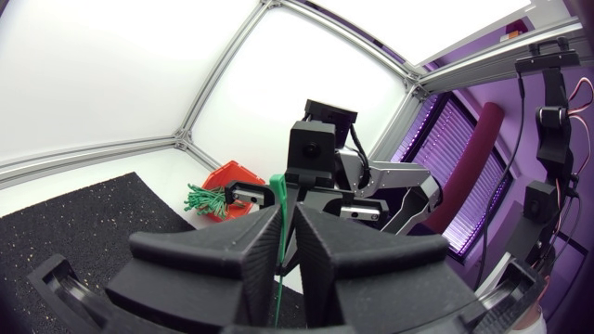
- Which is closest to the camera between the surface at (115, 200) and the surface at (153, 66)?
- That would be the surface at (115, 200).
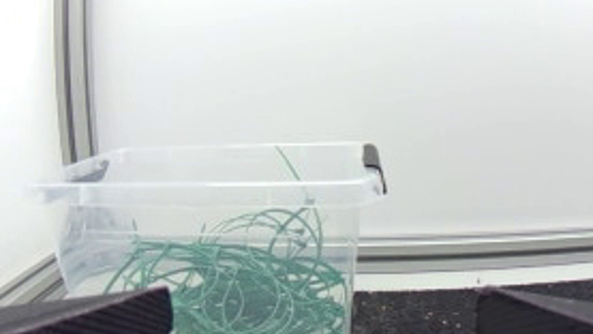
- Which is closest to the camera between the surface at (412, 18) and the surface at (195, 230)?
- That would be the surface at (195, 230).
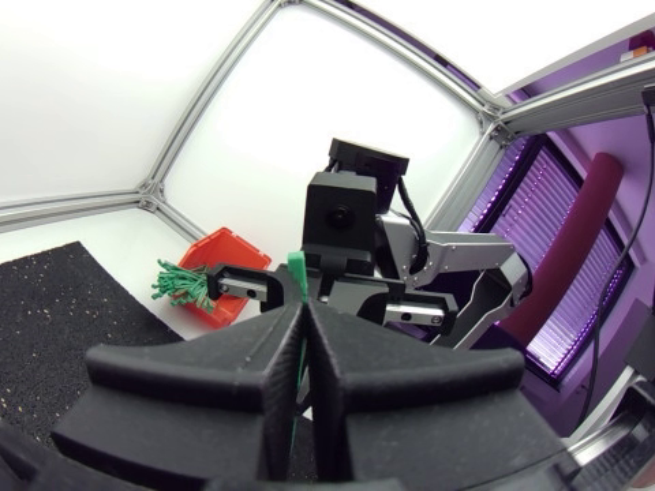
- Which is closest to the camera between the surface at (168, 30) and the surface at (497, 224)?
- That would be the surface at (168, 30).
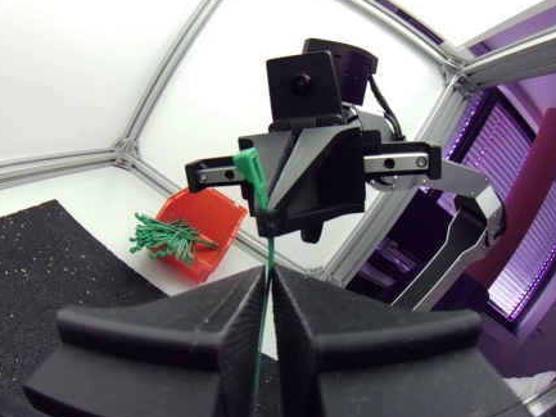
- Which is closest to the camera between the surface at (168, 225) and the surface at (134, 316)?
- That would be the surface at (134, 316).
